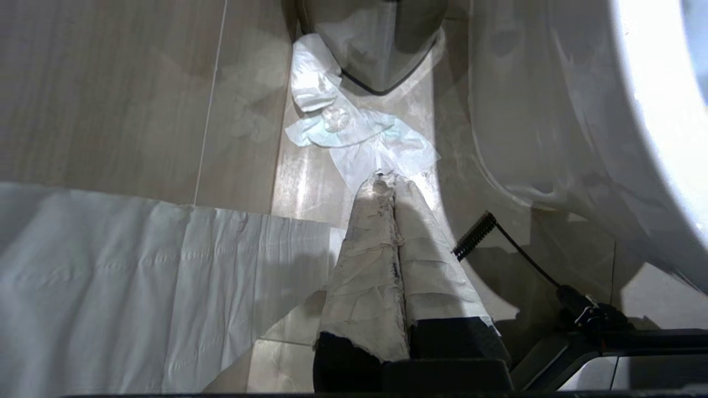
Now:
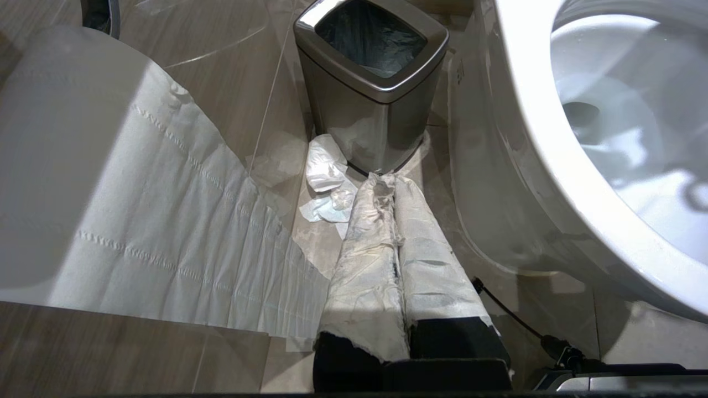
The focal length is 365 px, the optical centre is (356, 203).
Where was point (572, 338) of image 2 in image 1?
[586, 277]
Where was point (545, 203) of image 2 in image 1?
[618, 174]
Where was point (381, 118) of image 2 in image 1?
[387, 17]
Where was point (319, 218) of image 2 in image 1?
[310, 142]
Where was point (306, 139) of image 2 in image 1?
[289, 39]
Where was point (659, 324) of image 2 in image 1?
hidden
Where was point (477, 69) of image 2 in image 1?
out of view
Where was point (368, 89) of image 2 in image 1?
out of view
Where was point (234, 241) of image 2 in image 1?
[149, 316]
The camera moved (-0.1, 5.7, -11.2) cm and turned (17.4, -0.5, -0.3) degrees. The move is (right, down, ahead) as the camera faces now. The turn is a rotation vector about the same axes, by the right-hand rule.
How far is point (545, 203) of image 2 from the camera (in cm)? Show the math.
Match in image 1: (618, 174)
Lens distortion: small
Without the rotation = (618, 174) rotated by (-17.4, 0.5, 0.3) degrees = (629, 288)
Shift in y = 288 - 203 = 85 px
Pixels from centre = 288 - 203 = 85 px
Depth = (focal length * move down - pixels from centre * move ahead) / shift = (365 * 5.7 - 85 * (-11.2)) / 85 = (2080.5 - (-952)) / 85 = 3032.5 / 85 = 35.7 cm
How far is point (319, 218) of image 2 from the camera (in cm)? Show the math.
Match in image 1: (310, 142)
Lens distortion: small
Without the rotation = (310, 142) rotated by (-17.4, 0.5, 0.3) degrees = (313, 254)
Shift in y = 254 - 218 = 36 px
Pixels from centre = 254 - 203 = 51 px
Depth = (focal length * move down - pixels from centre * move ahead) / shift = (365 * 5.7 - 51 * (-11.2)) / 36 = (2080.5 - (-571.2)) / 36 = 2651.7 / 36 = 73.7 cm
